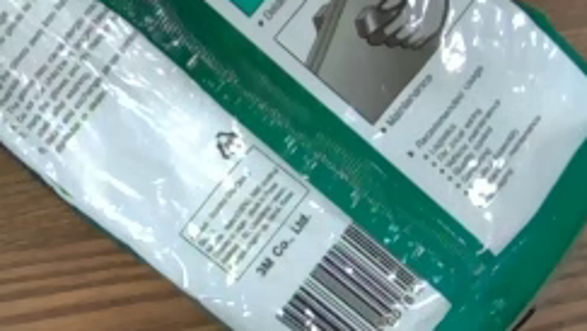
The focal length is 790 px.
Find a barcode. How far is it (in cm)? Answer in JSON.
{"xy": [356, 293], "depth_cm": 23.2}
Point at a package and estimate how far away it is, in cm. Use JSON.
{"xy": [329, 129], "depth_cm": 22.5}
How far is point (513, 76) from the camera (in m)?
0.231
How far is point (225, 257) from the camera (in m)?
0.228
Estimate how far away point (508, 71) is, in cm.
23.1
